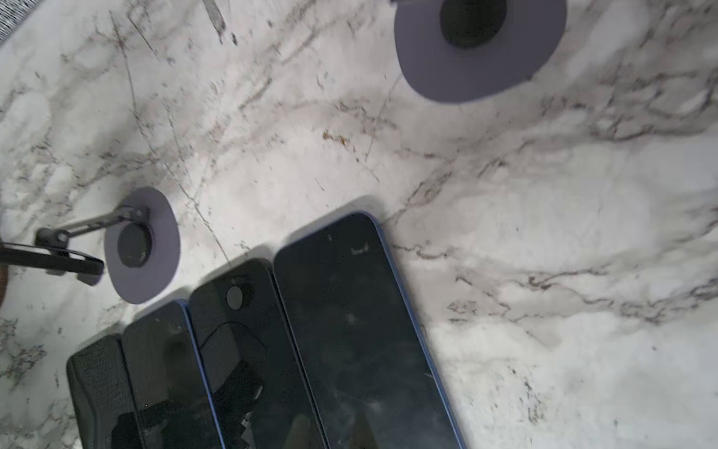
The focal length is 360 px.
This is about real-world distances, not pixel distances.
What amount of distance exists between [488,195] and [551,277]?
4.6 centimetres

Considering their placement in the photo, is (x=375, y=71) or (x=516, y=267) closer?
(x=516, y=267)

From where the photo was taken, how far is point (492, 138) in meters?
0.194

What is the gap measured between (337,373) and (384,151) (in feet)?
0.396

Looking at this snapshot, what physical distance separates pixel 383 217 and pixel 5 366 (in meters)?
0.402

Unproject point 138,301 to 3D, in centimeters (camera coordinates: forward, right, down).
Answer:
(26.8, -17.4, 5.7)

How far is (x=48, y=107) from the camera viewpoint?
326 millimetres

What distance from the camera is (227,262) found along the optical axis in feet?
0.796

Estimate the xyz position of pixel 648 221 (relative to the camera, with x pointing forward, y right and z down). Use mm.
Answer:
(171, 124, -1)

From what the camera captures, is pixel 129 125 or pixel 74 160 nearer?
pixel 129 125

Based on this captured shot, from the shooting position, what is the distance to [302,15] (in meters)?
0.237

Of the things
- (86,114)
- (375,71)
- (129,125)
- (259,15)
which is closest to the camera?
(375,71)

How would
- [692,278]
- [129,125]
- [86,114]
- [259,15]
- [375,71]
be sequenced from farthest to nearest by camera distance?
1. [86,114]
2. [129,125]
3. [259,15]
4. [375,71]
5. [692,278]

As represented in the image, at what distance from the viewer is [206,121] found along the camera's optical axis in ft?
0.845

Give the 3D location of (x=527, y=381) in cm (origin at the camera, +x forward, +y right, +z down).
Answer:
(18.0, 7.9, 7.0)

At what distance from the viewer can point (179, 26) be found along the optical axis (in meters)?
0.274

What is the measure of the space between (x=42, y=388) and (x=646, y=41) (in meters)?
0.483

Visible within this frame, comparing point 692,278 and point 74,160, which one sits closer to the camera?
point 692,278

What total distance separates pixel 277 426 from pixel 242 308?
0.227 ft

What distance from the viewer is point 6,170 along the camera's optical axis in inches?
13.53

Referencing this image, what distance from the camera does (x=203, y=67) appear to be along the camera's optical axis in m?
0.262

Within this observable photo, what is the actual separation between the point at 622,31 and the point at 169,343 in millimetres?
305

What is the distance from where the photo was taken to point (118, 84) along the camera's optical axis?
29.3 cm
